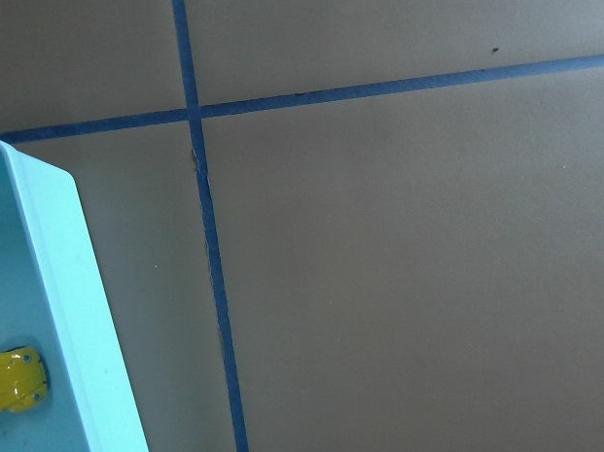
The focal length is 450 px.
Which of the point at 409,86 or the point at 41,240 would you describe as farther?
the point at 409,86

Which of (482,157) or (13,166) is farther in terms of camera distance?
(482,157)

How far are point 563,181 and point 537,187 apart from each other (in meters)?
0.023

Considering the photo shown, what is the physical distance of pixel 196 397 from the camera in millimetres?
374

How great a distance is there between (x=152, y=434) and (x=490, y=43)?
430mm

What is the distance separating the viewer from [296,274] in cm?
37.4

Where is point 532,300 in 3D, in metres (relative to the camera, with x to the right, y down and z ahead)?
(0.196, 0.064, 0.383)

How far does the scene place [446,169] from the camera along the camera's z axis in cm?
37.6

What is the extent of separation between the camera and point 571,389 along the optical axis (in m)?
0.387

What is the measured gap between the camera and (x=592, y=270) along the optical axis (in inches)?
15.13

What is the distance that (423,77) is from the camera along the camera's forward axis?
37.2cm

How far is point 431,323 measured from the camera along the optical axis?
380 mm

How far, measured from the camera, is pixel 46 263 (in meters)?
0.275

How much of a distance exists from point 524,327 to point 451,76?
22.1 centimetres

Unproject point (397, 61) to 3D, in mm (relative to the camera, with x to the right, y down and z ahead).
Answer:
(79, -136, 371)

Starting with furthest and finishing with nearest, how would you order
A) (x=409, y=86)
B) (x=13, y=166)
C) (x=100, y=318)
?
(x=409, y=86) > (x=100, y=318) > (x=13, y=166)

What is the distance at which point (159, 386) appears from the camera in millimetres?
373

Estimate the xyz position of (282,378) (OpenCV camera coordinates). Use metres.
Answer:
(-0.016, 0.128, 0.377)

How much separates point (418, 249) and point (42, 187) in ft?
0.936

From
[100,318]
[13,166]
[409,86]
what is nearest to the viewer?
[13,166]

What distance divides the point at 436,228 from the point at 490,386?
14.3 cm

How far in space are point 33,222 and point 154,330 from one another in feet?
0.456

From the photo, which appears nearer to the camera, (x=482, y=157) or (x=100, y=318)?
(x=100, y=318)
